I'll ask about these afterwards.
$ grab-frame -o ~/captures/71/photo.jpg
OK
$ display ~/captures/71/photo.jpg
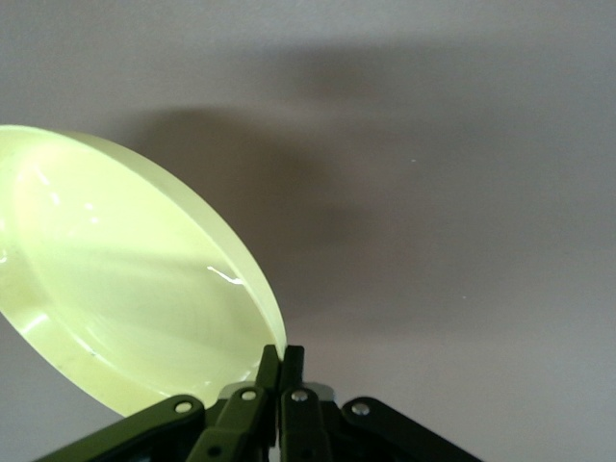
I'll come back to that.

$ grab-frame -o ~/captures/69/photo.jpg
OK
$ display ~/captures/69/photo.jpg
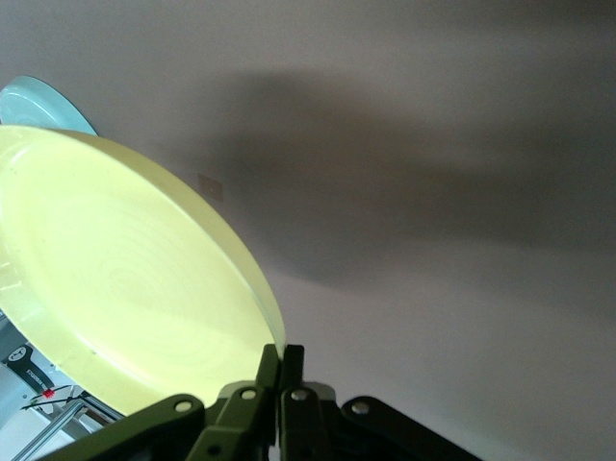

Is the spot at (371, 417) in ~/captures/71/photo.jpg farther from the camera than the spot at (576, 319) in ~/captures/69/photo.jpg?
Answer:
No
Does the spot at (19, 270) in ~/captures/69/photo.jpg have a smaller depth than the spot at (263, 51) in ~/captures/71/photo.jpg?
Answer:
Yes
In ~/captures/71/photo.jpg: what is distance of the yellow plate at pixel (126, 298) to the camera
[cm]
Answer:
Roughly 18.4cm
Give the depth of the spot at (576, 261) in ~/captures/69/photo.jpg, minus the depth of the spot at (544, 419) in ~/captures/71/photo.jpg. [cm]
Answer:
-16.0cm
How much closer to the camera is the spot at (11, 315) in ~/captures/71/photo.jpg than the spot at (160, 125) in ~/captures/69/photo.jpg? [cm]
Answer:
15.6cm
